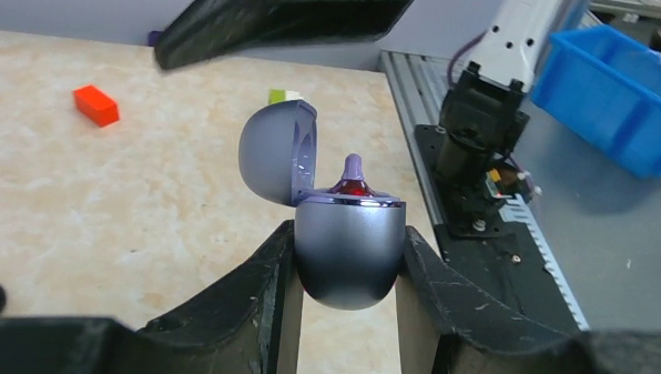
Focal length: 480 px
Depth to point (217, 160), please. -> It's roughly 0.555 m from the lens.
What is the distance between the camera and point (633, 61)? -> Close to 0.735 m.
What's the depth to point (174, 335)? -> 0.067 m.
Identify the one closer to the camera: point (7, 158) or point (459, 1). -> The nearer one is point (7, 158).
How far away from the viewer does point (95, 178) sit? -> Point (95, 178) sits about 0.505 m away.
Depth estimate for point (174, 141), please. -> About 0.565 m from the camera.
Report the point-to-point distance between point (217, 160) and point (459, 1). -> That's roughly 0.483 m.
